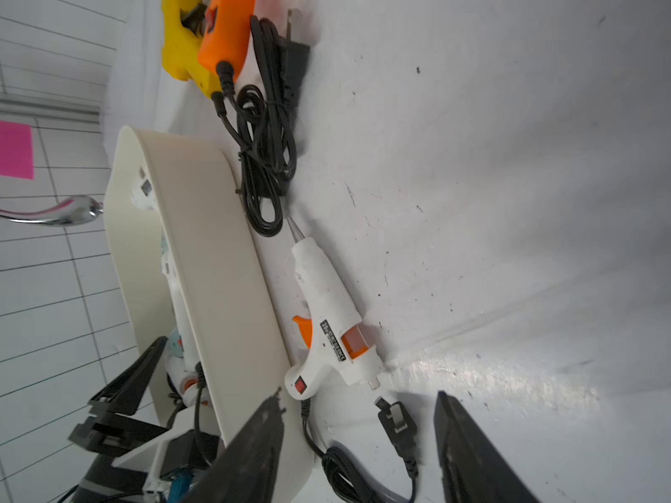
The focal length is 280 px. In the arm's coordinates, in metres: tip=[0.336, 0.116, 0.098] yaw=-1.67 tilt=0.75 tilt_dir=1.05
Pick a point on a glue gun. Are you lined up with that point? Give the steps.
Glue gun: pixel (335, 343)
Going straight down, the gripper lands at: (458, 327)
Offset right in the image ≈ -0.076 m
Offset up in the image ≈ -0.026 m
Image right, in the arm's axes = (cos(yaw), sin(yaw)) = (cos(-1.67), sin(-1.67)) = (-0.099, -0.995)
Image up, in the arm's axes = (-sin(yaw), cos(yaw)) = (0.995, -0.099)
Move = offset right × image right + offset up × image up = -0.076 × (-0.099, -0.995) + (-0.026) × (0.995, -0.099) = (-0.018, 0.078) m
Target = tip + move = (0.336, 0.116) + (-0.018, 0.078) = (0.318, 0.194) m
Length of the move = √((-0.018)² + 0.078²) = 0.080 m
Lined up (within 0.02 m)? 0.080 ≥ 0.02, so no
